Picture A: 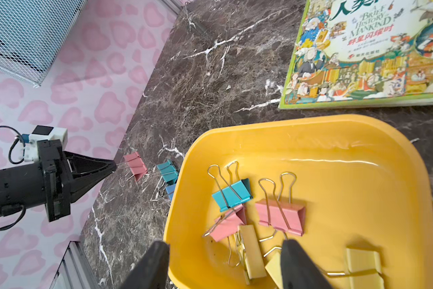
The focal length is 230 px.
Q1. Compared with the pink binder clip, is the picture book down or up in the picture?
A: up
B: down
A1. A

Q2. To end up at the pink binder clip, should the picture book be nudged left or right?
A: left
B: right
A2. A

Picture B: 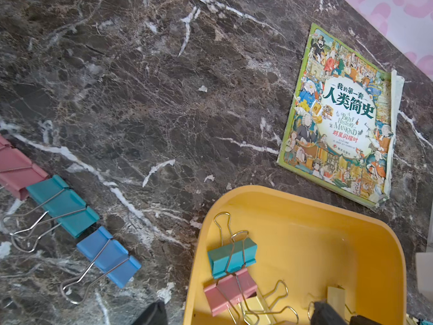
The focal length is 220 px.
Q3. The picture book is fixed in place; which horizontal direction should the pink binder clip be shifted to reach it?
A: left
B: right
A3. B

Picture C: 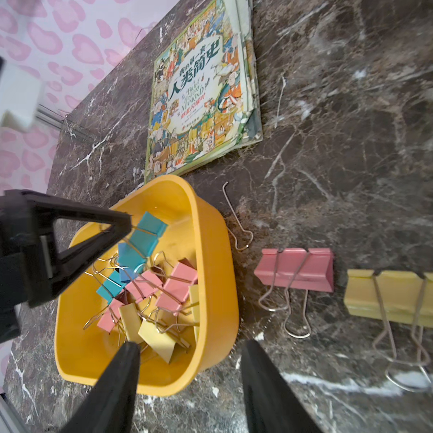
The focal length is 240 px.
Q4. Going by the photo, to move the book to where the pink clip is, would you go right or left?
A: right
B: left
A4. A

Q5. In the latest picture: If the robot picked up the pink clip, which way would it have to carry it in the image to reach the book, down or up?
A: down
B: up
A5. B

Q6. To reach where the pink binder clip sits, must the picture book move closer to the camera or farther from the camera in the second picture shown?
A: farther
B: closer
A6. B

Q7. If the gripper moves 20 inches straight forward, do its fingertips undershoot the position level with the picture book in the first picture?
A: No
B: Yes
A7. A

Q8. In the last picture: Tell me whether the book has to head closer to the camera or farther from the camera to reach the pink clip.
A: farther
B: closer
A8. B

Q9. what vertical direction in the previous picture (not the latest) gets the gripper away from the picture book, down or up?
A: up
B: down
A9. B

